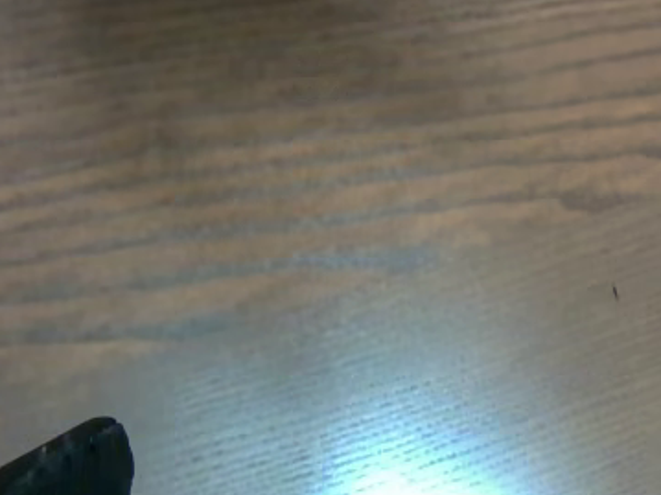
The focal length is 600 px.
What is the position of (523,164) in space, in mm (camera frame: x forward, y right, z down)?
(242, 81, -35)

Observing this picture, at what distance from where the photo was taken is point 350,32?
234 mm

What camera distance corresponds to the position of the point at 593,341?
0.25 meters

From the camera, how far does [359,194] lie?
237 mm

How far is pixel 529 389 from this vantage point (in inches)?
9.68

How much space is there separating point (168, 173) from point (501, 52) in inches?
5.53

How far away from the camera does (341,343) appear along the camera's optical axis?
23.9 cm

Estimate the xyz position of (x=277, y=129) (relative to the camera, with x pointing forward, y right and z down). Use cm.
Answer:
(23.3, -1.9, -4.5)

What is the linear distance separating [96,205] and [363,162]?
99 millimetres

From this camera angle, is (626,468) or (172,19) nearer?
(172,19)

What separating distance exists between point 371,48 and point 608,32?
0.344 ft

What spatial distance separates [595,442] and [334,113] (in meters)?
0.18

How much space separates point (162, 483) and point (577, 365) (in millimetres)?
172

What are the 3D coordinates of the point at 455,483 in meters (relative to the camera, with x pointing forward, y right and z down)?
(0.245, 0.052, 0.098)

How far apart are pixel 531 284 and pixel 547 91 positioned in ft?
0.27

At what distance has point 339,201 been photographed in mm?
236

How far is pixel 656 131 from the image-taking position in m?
0.25

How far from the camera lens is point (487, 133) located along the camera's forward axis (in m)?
0.24

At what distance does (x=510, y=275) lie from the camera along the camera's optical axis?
0.24m

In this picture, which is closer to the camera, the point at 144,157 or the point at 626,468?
the point at 144,157
